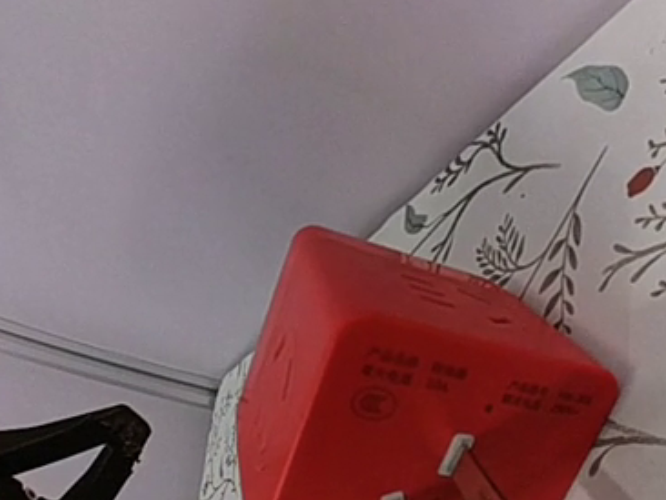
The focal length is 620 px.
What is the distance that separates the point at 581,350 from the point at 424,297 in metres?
0.03

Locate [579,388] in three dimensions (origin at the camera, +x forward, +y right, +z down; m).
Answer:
(0.106, 0.045, 0.026)

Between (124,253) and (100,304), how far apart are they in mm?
125

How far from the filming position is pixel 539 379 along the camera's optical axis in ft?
0.34

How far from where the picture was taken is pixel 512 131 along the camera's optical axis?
18.3cm

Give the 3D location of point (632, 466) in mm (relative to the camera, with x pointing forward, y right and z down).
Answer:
(100, 54, 40)

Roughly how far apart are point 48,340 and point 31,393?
6.3 cm

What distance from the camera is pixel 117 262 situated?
389 millimetres

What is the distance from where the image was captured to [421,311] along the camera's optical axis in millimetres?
103

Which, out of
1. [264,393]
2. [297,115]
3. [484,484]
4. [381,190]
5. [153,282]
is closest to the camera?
[484,484]

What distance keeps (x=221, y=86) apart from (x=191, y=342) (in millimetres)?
349

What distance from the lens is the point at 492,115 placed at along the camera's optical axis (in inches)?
7.89

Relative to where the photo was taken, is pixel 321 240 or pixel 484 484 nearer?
pixel 484 484

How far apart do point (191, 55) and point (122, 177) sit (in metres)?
0.10

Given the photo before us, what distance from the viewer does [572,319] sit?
0.432ft

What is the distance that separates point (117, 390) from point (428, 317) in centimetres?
60.8

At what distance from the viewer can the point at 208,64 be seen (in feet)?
0.68

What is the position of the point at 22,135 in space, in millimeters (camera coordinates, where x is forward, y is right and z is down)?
(268, -149, -54)

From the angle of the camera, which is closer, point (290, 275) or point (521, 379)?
point (521, 379)

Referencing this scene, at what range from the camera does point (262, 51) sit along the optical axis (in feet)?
0.65

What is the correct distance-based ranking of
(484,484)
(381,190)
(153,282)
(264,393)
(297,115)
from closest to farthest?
(484,484)
(264,393)
(297,115)
(381,190)
(153,282)

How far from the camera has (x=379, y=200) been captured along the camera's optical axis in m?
0.27

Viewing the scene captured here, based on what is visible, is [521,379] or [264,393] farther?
[264,393]
